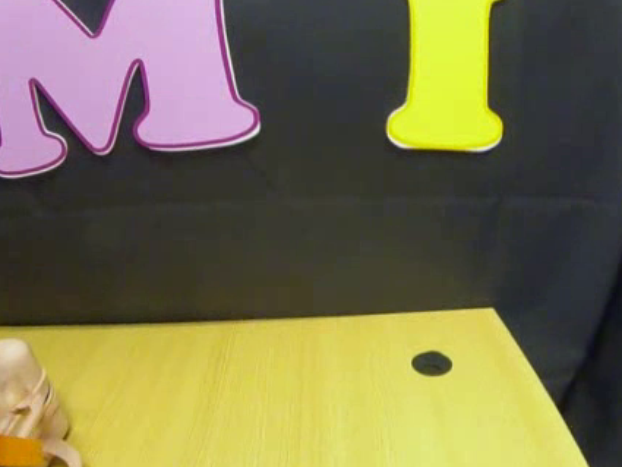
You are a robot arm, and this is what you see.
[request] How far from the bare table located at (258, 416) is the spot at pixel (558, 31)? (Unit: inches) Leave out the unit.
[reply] 28.2
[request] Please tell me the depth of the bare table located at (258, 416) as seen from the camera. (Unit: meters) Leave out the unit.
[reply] 0.514
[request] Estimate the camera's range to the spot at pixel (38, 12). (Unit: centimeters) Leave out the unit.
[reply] 44.5
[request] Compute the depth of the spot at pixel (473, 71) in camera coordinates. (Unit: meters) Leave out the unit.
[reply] 0.555
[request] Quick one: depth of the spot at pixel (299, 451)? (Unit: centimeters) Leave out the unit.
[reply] 45.6
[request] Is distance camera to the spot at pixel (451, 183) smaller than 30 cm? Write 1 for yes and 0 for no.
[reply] 0
